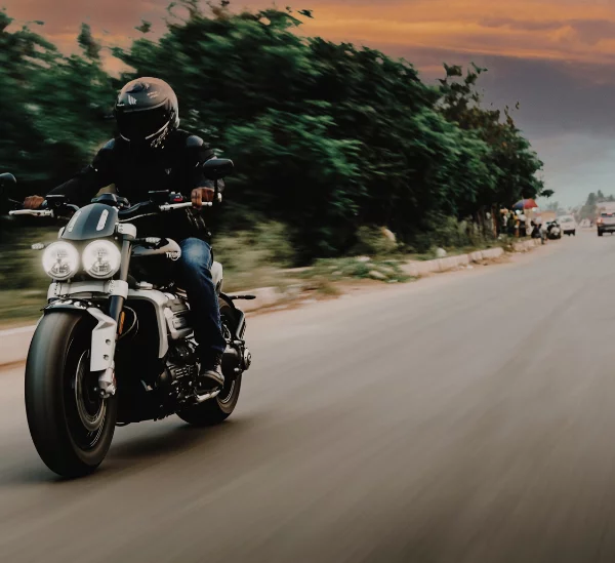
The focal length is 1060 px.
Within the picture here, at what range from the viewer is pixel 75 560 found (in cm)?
359

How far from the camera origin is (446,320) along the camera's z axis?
12.1 m

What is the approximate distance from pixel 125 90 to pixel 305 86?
18035 mm

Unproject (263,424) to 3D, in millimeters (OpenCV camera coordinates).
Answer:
(-252, 823, 6145)

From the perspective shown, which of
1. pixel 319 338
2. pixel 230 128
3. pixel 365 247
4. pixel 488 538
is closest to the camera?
pixel 488 538

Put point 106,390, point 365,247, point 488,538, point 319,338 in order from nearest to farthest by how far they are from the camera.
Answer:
1. point 488,538
2. point 106,390
3. point 319,338
4. point 365,247

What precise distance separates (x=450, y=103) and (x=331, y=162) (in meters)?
30.7

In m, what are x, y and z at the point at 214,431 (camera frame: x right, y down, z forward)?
(-0.52, 0.84, 5.97)

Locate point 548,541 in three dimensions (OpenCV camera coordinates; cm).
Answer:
(85, 92, 375)

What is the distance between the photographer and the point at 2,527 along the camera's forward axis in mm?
4051

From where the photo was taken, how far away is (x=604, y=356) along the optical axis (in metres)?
8.71

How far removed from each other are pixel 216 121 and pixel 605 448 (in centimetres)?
1731

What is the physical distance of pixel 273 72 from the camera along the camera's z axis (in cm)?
2231

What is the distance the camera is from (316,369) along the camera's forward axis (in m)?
8.42

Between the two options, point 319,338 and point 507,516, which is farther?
point 319,338

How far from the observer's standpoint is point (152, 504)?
4.32 m

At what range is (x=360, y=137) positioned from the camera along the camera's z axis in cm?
2425

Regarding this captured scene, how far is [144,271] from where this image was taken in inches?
207

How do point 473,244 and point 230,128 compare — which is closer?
point 230,128

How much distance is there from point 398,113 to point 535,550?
2277 centimetres

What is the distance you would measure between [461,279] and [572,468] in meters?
16.3

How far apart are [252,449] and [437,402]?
5.63 feet

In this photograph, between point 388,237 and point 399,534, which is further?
point 388,237
